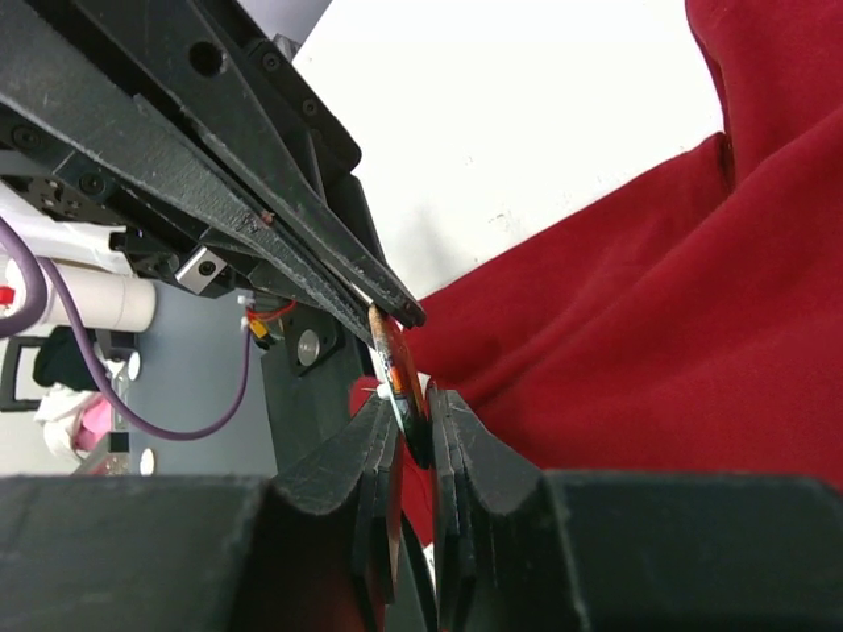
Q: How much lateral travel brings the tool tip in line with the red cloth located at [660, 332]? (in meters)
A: Approximately 0.111 m to the right.
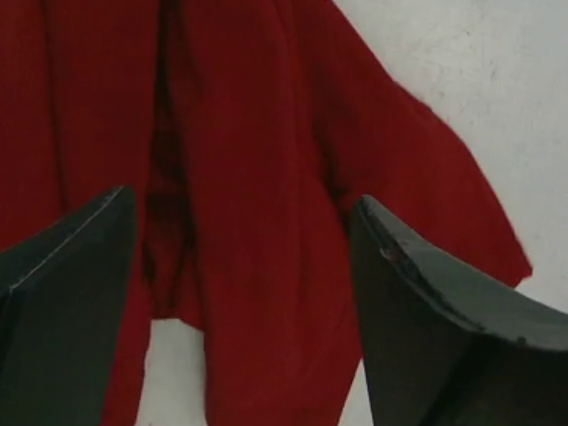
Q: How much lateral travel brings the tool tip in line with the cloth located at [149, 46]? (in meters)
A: Approximately 0.046 m to the left.
